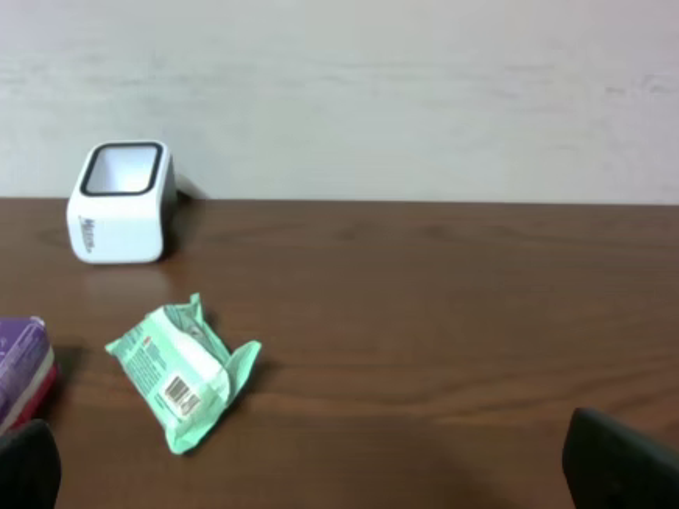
- forward distance from the jaw tips along the gripper's axis to the pale green packet: 180 mm.
- the pale green packet horizontal side vs hand: Left.
